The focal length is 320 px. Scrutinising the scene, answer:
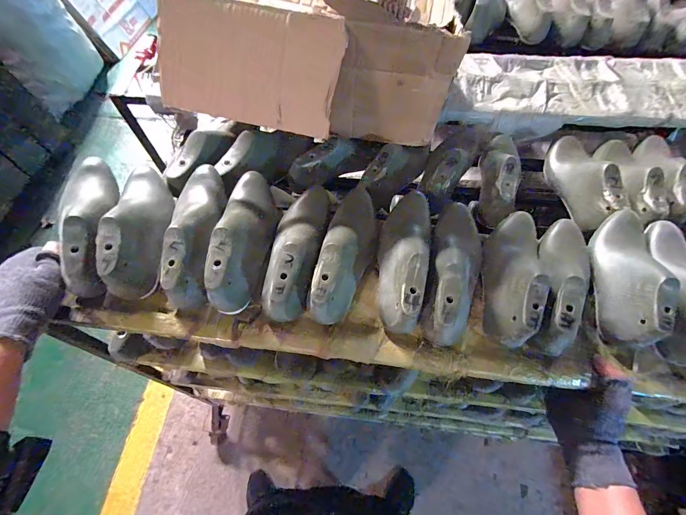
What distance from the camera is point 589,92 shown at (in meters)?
0.738

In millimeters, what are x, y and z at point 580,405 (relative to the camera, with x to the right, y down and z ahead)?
(309, 192, 420)

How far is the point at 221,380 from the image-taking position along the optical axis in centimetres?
80.5

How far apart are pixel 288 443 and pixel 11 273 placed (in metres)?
1.127

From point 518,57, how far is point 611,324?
68.2 centimetres

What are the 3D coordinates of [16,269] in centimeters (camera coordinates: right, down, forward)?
(-42.0, 1.6, 41.4)

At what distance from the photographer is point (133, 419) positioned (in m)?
1.303

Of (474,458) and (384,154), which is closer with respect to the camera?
(384,154)

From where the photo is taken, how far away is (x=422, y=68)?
0.507m

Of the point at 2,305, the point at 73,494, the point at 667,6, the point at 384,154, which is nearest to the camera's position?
the point at 2,305

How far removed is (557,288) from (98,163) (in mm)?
701

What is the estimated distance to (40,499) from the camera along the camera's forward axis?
3.636 feet

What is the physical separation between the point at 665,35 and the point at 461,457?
150.4 centimetres

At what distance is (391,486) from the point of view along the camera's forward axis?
1.226 meters

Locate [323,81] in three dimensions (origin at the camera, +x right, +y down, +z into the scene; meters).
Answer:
(-0.028, -0.249, 0.457)

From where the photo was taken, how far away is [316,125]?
48.0 cm

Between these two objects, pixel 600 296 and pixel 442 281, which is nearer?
pixel 442 281

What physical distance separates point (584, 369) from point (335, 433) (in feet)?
3.563

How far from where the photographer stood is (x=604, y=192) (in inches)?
22.38

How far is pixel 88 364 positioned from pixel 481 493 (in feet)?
5.427

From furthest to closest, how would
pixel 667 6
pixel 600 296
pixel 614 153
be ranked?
pixel 667 6 → pixel 614 153 → pixel 600 296

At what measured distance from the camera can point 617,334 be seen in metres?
0.437

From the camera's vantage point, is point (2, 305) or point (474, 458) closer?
point (2, 305)
